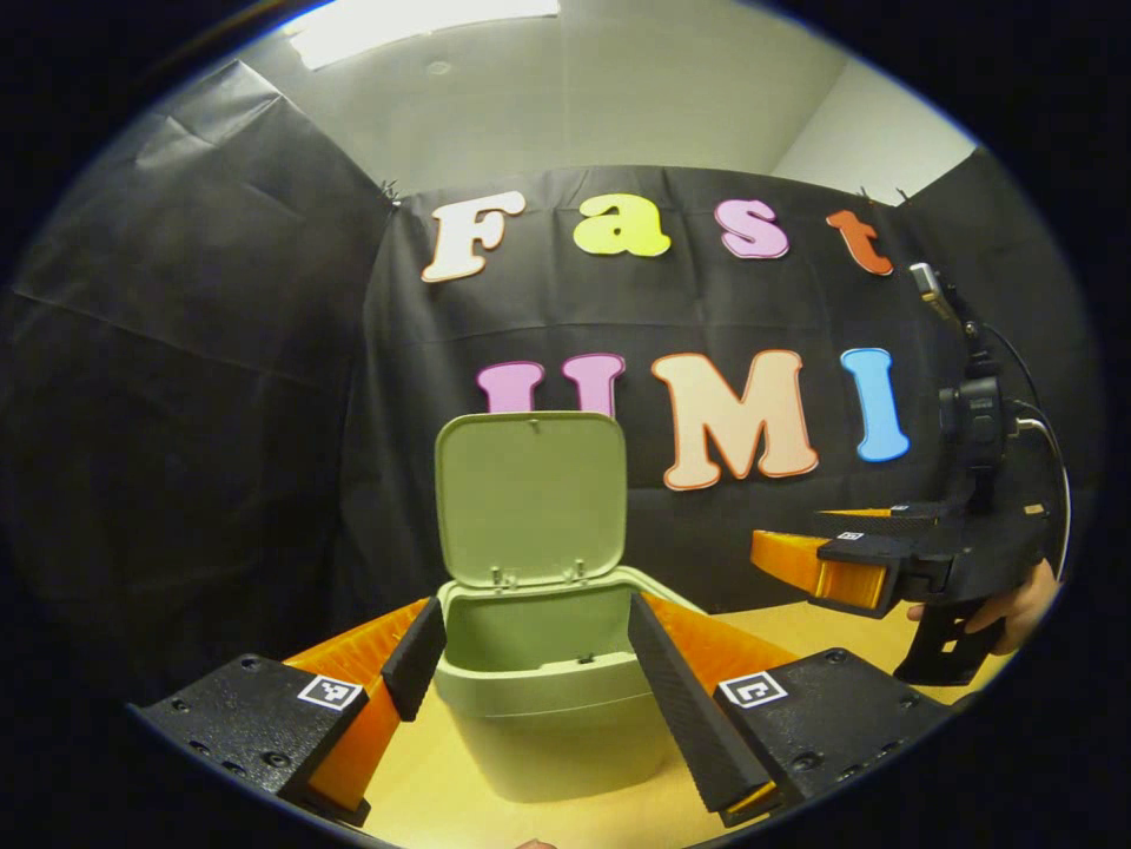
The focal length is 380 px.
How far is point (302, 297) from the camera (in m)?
0.623
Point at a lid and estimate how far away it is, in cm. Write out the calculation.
Position in the image: (528, 464)
Endpoints: (437, 502), (626, 495)
Span in pixels = √((626 − 437)² + (502 − 495)²) = 189 px
Real span ≈ 19.3 cm
Distance = focal length × real span / span in pixels = 380 × 19.3 / 189 = 38.8 cm
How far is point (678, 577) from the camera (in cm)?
68.4
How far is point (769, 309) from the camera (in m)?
0.698
